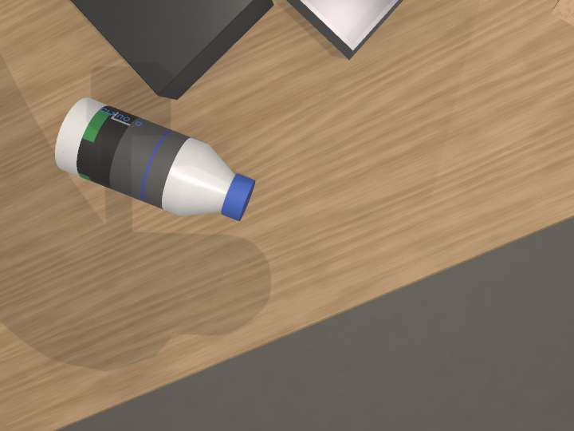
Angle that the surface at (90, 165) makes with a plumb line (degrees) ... 63
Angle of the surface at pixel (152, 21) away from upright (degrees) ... 90
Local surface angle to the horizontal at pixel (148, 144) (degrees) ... 33
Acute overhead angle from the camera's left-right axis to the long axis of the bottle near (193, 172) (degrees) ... 21
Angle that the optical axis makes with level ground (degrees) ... 80
